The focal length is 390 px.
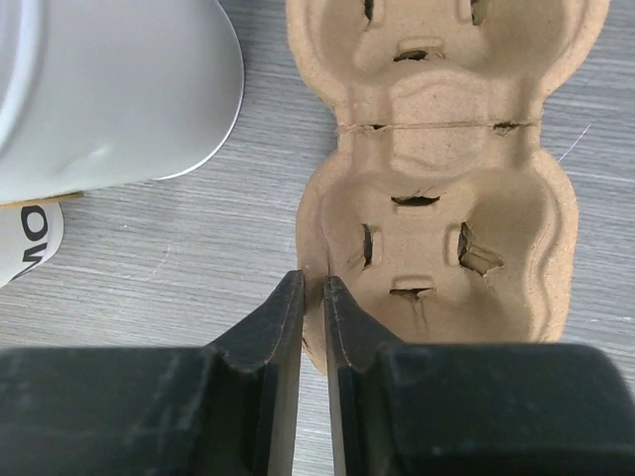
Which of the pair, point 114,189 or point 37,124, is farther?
point 114,189

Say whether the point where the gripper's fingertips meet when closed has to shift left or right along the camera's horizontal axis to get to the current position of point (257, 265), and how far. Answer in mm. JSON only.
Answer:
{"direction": "left", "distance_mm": 32}

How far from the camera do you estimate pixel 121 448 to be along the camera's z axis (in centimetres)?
2.9

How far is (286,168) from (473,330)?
119 mm

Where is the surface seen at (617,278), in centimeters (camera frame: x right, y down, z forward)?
(15.6, 2.1, 20.1)

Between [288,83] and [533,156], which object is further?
[288,83]

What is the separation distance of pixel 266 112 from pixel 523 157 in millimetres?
124

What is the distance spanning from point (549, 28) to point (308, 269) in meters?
0.11

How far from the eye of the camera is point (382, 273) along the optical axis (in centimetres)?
18.1

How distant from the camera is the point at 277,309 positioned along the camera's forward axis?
0.341ft

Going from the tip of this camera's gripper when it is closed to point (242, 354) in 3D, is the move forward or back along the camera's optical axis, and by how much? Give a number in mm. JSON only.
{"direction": "back", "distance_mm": 75}

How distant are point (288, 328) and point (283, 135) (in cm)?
13.3

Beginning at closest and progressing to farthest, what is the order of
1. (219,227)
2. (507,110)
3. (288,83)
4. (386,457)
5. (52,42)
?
(386,457), (52,42), (507,110), (288,83), (219,227)

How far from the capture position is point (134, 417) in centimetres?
3.0

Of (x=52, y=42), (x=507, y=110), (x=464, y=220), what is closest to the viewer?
(x=52, y=42)

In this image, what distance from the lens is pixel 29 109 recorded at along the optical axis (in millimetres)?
79

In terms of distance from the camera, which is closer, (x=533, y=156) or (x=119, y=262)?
(x=533, y=156)

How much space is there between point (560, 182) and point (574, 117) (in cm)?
8.2

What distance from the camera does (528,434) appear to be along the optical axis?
0.03m

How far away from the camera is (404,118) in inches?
5.10

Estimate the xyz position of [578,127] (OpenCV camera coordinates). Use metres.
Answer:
(0.126, -0.054, 0.187)

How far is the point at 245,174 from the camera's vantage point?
207 millimetres

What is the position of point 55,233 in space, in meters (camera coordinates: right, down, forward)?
(-0.148, -0.002, 0.216)

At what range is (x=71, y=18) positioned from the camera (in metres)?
0.08

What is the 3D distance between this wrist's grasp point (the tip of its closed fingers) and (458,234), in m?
0.07

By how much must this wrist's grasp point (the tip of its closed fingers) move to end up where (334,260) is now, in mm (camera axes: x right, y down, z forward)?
(9, -9, 5)

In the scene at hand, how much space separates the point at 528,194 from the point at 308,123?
11.0cm
